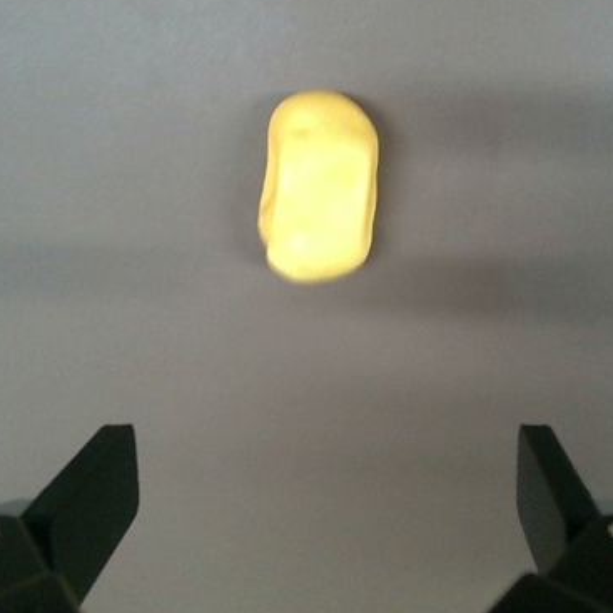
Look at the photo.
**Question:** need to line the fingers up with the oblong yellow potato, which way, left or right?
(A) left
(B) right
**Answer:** A

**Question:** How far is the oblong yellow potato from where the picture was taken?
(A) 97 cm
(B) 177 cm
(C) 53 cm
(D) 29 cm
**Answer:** D

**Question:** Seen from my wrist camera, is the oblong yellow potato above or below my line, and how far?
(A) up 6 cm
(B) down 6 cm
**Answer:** A

